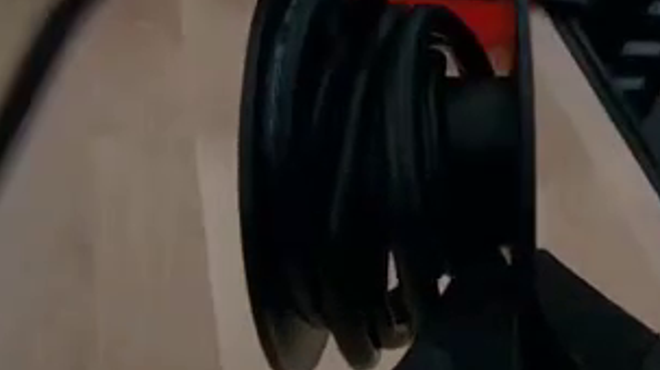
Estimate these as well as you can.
Question: What's the camera's distance to point x=51, y=210?
Answer: ~0.308 m.

Question: What's the depth to point x=83, y=323?
Answer: ~0.278 m.

Question: the depth at point x=271, y=72?
Answer: ~0.104 m.

Question: Compute the depth difference, point x=49, y=103 minus point x=83, y=347.
Answer: ~0.074 m.

Question: Measure point x=18, y=35 to point x=205, y=20, straight line.
Answer: ~0.091 m.

Question: How far away does point x=18, y=35 sit from the point where this was shot?
Answer: ~0.371 m.

Question: what depth is point x=205, y=20 at
Answer: ~0.404 m.

